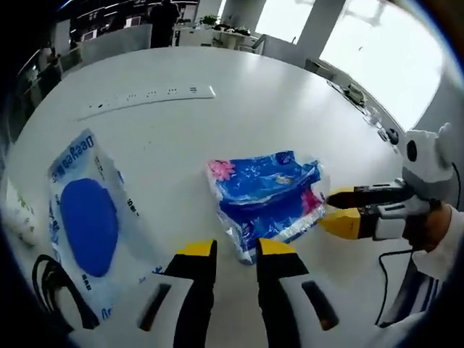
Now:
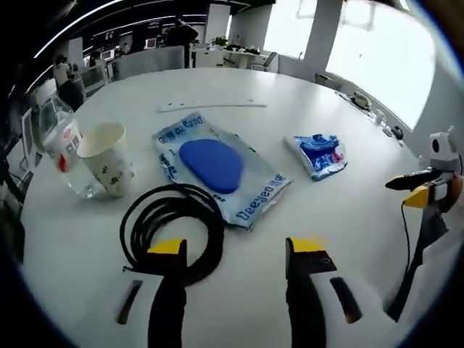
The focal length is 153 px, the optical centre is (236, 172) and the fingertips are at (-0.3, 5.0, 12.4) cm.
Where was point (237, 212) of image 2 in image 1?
[102, 308]
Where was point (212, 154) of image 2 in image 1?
[87, 208]
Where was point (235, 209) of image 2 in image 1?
[101, 301]
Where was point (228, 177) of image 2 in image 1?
[98, 250]
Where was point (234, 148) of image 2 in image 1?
[113, 199]
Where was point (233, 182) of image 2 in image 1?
[104, 259]
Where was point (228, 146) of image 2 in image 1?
[108, 195]
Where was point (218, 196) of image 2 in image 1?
[86, 279]
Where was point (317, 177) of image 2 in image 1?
[250, 261]
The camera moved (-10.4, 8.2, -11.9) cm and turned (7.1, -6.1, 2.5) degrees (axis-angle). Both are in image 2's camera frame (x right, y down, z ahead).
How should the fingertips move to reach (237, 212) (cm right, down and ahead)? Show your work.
In image 1: (102, 308)
Lens distortion: too large to triangulate
Estimated depth ≈ 16.3 cm
Right of the camera = (x - centre x) * depth / focal length = (237 - 236) * 16.3 / 153 = 0.1 cm
Down from the camera = (y - centre y) * depth / focal length = (212 - 172) * 16.3 / 153 = 4.3 cm
From the fingertips = (right, down, depth) - fingertips = (0.1, 4.3, 16.3) - (-0.3, 5.0, 12.4) = (0.4, -0.7, 3.9) cm
Would the fingertips close on that exact spot? no
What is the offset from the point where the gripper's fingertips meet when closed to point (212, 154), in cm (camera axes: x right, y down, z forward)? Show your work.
In image 1: (87, 208)
Lens distortion: too large to triangulate
Estimated depth ≈ 22.1 cm
Right of the camera = (x - centre x) * depth / focal length = (212 - 236) * 22.1 / 153 = -3.5 cm
Down from the camera = (y - centre y) * depth / focal length = (154 - 172) * 22.1 / 153 = -2.6 cm
From the fingertips = (right, down, depth) - fingertips = (-3.5, -2.6, 22.1) - (-0.3, 5.0, 12.4) = (-3.2, -7.6, 9.7) cm
Would the fingertips close on that exact spot? no
